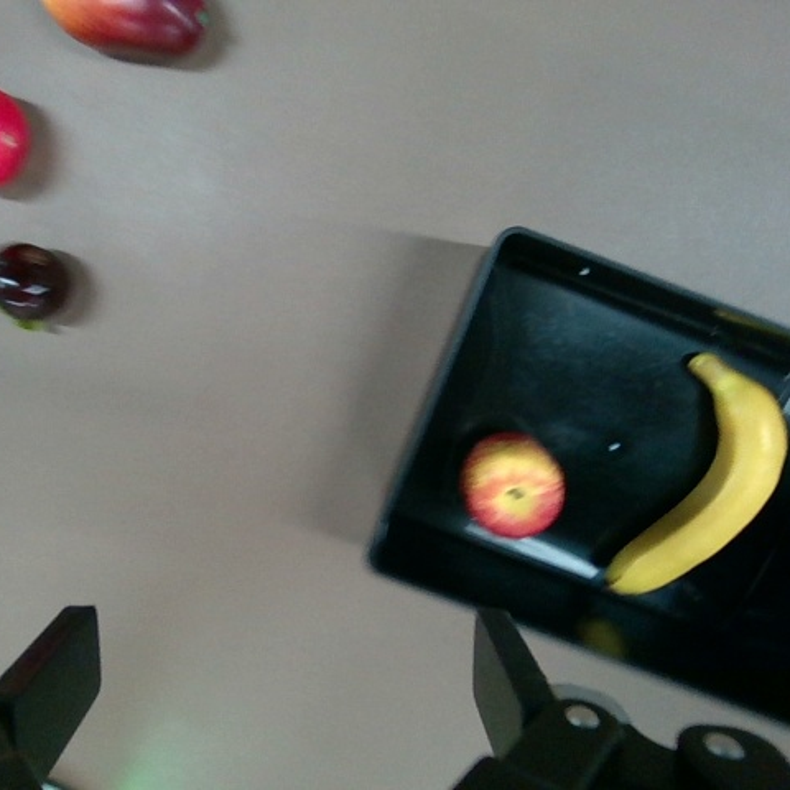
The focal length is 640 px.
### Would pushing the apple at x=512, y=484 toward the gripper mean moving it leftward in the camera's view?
Yes

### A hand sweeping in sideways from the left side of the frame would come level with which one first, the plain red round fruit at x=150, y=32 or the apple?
The plain red round fruit

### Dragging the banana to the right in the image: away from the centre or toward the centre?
Away from the centre

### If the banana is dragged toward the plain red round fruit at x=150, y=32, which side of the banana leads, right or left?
Left

